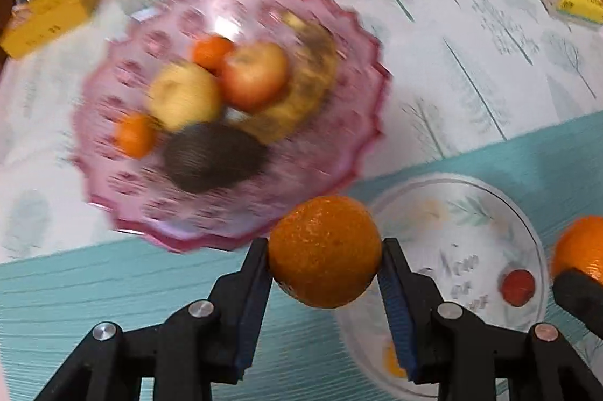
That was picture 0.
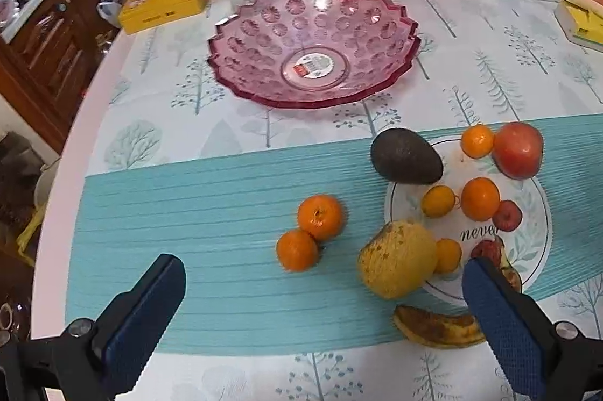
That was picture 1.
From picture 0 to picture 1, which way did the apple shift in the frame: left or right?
Right.

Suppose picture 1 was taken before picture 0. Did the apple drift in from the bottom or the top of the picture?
The bottom.

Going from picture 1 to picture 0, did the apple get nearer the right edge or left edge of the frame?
Left edge.

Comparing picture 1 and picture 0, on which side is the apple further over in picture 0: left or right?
Left.

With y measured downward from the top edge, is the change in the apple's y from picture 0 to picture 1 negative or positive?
Positive.

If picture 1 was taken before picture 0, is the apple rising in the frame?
Yes.

